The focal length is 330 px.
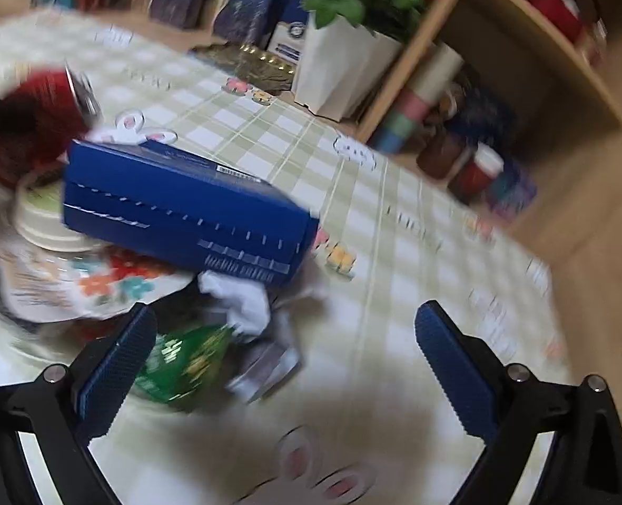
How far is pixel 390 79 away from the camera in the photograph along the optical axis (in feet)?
1.51

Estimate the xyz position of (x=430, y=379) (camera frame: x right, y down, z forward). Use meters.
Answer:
(0.109, 0.117, 0.265)

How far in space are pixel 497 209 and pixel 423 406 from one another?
0.56 metres

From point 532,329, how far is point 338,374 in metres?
0.36

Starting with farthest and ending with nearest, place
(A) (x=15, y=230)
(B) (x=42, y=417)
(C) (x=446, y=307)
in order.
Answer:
(C) (x=446, y=307) > (A) (x=15, y=230) > (B) (x=42, y=417)

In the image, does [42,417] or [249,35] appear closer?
[42,417]

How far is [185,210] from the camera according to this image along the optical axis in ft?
0.42

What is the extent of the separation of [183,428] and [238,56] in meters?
0.68

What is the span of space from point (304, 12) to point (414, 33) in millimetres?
332

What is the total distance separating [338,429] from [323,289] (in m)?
0.12

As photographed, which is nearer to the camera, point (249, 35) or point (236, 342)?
point (236, 342)

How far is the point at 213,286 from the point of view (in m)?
0.15

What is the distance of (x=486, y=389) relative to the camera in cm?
6.8

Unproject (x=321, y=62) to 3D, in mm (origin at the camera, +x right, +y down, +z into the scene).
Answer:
(22, -311, 471)

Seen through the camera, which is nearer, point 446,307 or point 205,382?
point 205,382

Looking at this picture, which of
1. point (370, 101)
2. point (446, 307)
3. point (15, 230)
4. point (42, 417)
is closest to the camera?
point (42, 417)

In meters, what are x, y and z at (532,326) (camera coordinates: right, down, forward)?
(0.341, 0.123, 0.407)

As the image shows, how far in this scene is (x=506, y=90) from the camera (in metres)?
0.65

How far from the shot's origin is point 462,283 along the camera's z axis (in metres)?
0.38

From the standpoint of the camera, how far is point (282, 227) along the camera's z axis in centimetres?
14.1

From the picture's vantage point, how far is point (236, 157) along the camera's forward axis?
0.33 m

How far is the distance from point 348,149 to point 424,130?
0.33 metres

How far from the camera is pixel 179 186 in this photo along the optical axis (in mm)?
123
